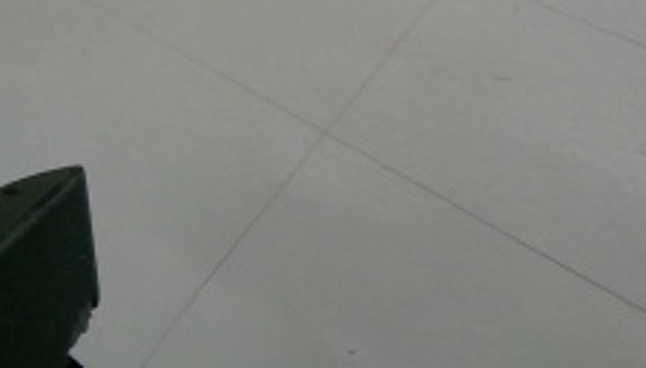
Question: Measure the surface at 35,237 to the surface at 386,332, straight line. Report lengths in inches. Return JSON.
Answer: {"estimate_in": 5.2}

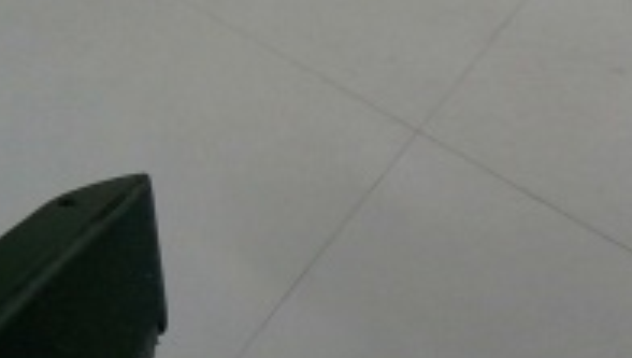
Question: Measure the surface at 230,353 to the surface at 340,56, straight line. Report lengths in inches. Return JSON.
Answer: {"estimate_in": 4.1}

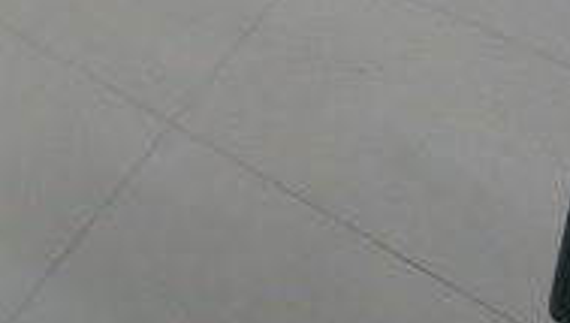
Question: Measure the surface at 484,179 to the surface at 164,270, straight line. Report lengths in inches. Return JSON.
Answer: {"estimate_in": 4.1}

